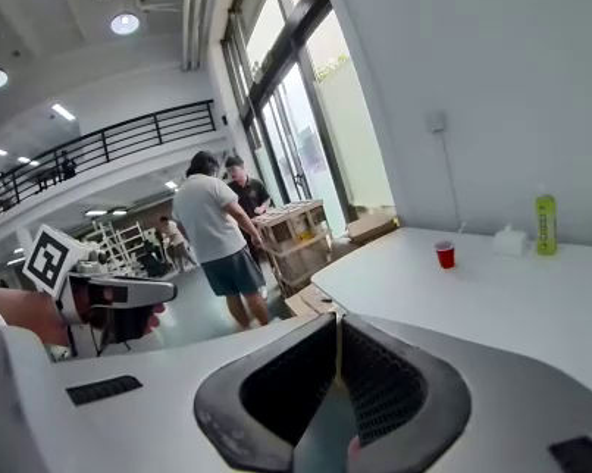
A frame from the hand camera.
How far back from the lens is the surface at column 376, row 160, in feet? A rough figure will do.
5ft
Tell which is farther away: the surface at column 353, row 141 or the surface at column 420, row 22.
the surface at column 353, row 141
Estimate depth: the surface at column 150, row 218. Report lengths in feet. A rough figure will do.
18ft
